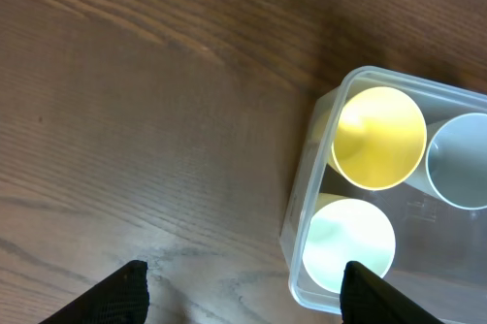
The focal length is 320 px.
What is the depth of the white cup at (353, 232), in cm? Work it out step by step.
Actual size ~ 7.5 cm
Edge pixels: (339, 292), (361, 200)
Apparent size = sqrt((361 - 339)**2 + (292 - 200)**2) = 95 px
Distance from the camera = focal length * actual size / apparent size = 320 * 7.5 / 95 = 25.3 cm
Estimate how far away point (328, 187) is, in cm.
32.9
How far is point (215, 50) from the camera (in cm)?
30.8
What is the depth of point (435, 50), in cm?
32.5
